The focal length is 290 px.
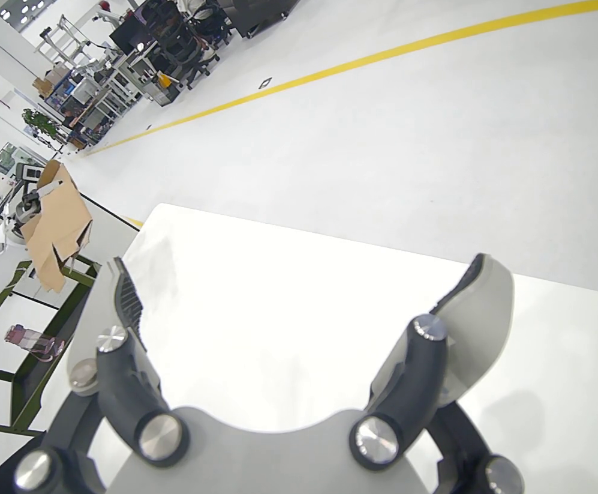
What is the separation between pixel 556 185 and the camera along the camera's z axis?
852mm

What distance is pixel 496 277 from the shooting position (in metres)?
0.082

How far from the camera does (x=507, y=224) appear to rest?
87.6 cm

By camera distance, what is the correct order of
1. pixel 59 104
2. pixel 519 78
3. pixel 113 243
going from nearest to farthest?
pixel 519 78, pixel 113 243, pixel 59 104

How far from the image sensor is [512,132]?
101.2 centimetres

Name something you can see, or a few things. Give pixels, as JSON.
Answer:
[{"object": "carton", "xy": [56, 225]}]

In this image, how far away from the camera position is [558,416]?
0.666 feet

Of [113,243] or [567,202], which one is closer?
[567,202]

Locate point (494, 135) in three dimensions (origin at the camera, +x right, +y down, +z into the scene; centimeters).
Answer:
(72.1, -41.0, 104.8)

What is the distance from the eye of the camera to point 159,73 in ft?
11.199

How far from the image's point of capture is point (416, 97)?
137.6 centimetres

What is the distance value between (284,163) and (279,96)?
828 mm

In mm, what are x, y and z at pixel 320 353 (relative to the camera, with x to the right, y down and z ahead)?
(23, 122, 330)

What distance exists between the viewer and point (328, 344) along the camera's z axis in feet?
1.082

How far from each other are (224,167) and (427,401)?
2.164 meters

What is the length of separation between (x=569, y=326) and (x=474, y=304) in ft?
0.736

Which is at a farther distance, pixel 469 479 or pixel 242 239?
pixel 242 239

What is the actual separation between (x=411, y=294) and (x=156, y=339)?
44.4cm
